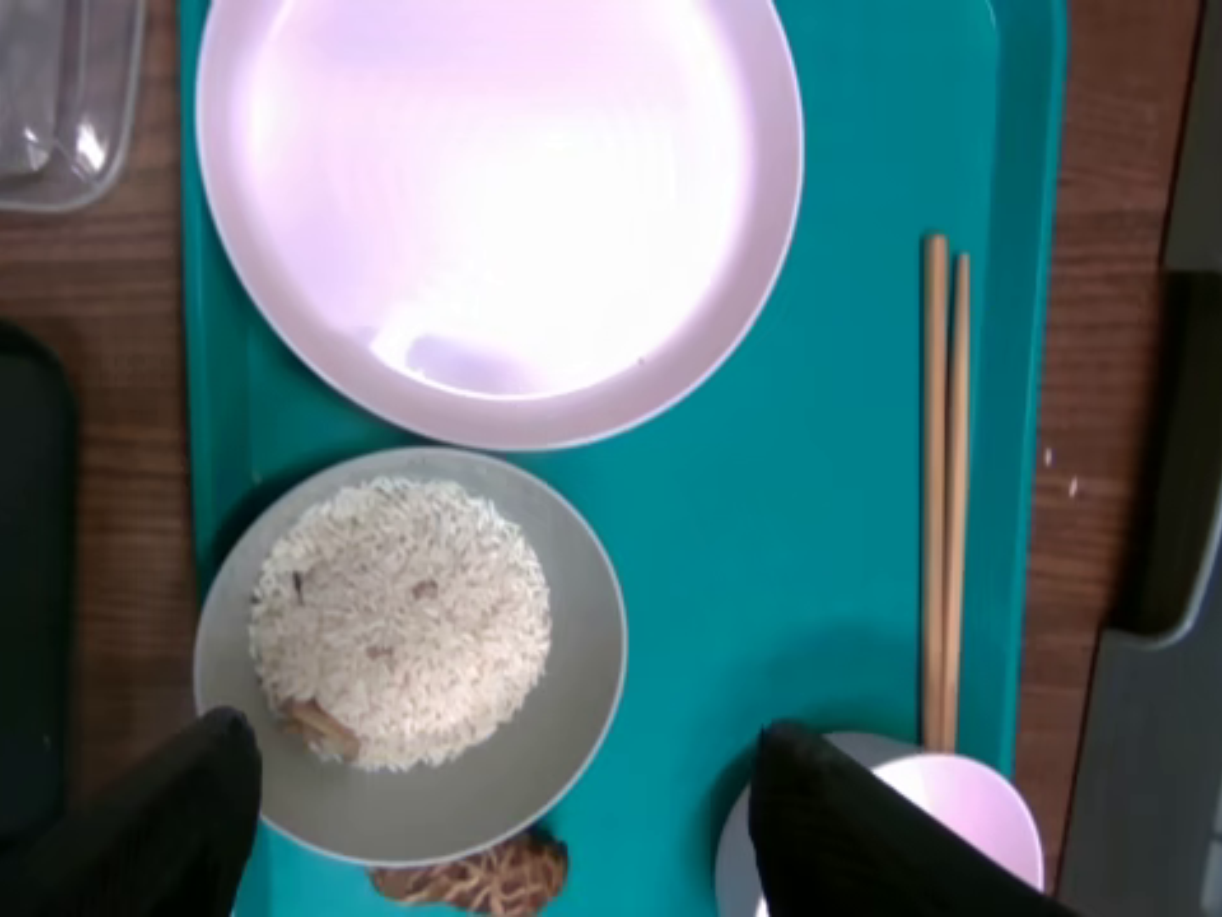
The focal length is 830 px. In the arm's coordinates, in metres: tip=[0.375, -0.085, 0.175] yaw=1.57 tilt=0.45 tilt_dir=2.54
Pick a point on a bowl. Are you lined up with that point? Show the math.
Bowl: pixel (502, 166)
Going straight down, the gripper lands at: (362, 522)
Offset right in the picture ≈ 0.045 m
Offset up in the picture ≈ 0.112 m
Picture right, in the arm's axes = (cos(yaw), sin(yaw)) = (cos(1.57), sin(1.57)) = (0.001, 1.000)
Picture up, in the arm's axes = (-sin(yaw), cos(yaw)) = (-1.000, 0.001)
Move = offset right × picture right + offset up × picture up = 0.045 × (0.001, 1.000) + 0.112 × (-1.000, 0.001) = (-0.112, 0.045) m
New position = tip + move = (0.375, -0.085) + (-0.112, 0.045) = (0.263, -0.040) m
Distance to move = √((-0.112)² + 0.045²) = 0.121 m
Lined up (within 0.02 m)? 0.121 ≥ 0.02, so no
